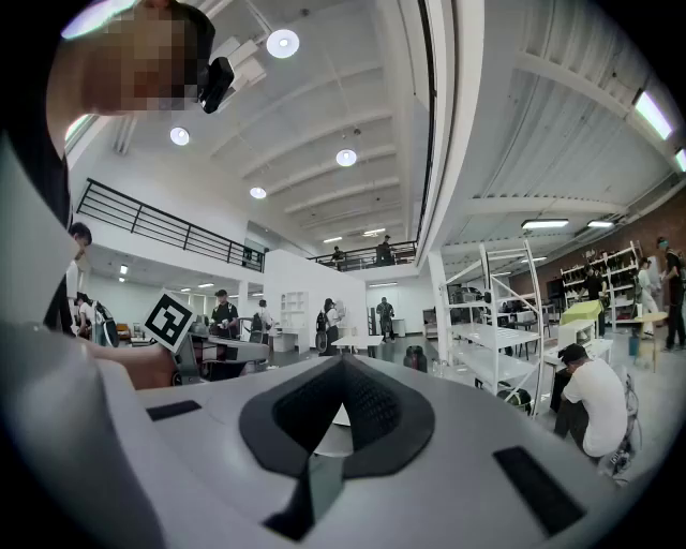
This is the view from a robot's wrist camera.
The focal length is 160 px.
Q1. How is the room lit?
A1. It is lit by bright round and strip lights on the ceiling.

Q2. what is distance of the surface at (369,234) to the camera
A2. Around 910 cm.

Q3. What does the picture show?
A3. A fisheye view from a gripper in a large, high-ceilinged white workshop with several people, shelves, tables and an upper balcony.

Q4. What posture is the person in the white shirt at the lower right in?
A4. Crouched, head down

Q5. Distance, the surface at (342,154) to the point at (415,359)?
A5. Around 441 cm.

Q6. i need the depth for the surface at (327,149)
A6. Around 456 cm.

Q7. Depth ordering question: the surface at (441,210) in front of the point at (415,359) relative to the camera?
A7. nope

